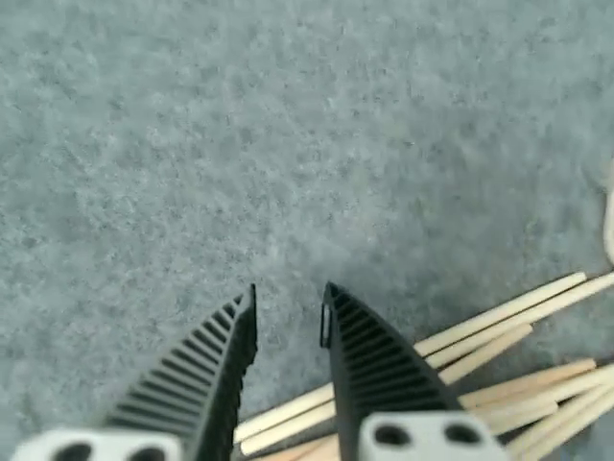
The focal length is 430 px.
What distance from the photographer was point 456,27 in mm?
220

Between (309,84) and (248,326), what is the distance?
13.6 cm

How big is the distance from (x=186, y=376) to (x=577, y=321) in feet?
0.545

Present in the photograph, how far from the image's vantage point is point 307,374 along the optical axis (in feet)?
0.584

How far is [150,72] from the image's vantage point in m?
0.211

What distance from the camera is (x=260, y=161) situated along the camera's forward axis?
20.0cm

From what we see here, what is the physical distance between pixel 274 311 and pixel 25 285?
107 millimetres

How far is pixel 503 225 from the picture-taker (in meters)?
0.192

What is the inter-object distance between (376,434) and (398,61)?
0.188 meters

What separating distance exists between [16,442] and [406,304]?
0.565 ft

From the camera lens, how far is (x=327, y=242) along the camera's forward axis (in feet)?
0.625

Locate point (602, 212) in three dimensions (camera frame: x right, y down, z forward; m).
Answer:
(0.131, -0.010, 0.193)

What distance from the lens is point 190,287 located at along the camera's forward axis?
7.29 inches

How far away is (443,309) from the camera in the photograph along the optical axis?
18.4cm

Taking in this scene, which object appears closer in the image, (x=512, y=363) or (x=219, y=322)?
(x=219, y=322)

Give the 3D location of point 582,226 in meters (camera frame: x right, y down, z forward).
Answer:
(0.122, -0.004, 0.191)

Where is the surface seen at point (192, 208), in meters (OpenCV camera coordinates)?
(-0.051, -0.012, 0.194)

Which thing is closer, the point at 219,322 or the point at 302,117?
the point at 219,322

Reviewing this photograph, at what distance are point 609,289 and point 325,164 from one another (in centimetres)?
13.4

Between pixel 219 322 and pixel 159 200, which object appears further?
pixel 159 200

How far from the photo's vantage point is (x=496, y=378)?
17.7 cm
